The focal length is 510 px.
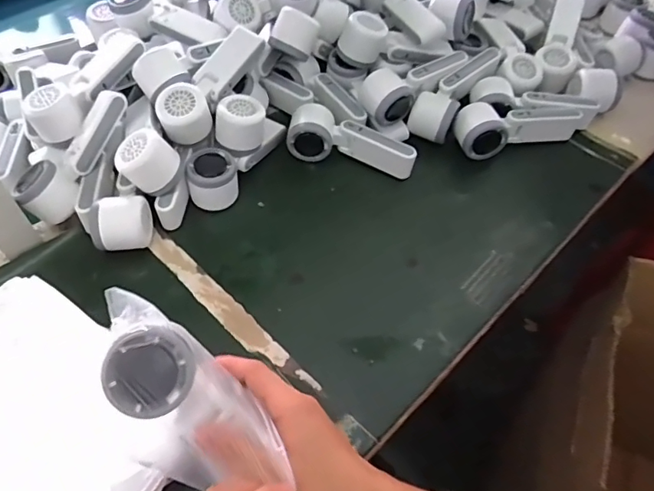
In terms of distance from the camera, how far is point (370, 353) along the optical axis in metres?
0.509

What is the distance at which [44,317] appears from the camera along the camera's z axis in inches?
17.83

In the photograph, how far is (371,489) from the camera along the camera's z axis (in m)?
0.334

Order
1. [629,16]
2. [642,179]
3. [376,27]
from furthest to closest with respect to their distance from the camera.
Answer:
[642,179], [629,16], [376,27]

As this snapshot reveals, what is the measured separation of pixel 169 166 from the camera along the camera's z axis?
1.805ft

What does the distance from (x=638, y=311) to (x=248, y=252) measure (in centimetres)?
70.1

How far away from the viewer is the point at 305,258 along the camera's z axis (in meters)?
0.566

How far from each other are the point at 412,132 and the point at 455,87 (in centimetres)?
8.2

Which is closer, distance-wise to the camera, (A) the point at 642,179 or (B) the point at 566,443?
(B) the point at 566,443

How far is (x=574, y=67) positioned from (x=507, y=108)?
0.424 feet

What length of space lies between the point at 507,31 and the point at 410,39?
0.182m

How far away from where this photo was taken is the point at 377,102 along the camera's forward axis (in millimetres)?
651

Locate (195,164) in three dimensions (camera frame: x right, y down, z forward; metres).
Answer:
(-0.153, -0.094, 0.578)

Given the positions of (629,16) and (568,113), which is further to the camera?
(629,16)

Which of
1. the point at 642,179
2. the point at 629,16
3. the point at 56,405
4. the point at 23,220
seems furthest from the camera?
the point at 642,179

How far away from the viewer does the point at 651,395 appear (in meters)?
1.039

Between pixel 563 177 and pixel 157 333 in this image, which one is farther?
pixel 563 177

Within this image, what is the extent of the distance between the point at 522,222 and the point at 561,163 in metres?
0.119

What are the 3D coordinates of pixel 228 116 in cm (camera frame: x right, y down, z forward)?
(-11.6, -15.2, 58.7)

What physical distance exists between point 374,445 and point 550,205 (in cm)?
39.2

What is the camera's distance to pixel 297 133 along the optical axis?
63.5cm

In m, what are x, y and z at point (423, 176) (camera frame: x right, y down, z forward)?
(0.126, -0.091, 0.669)

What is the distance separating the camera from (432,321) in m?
0.536
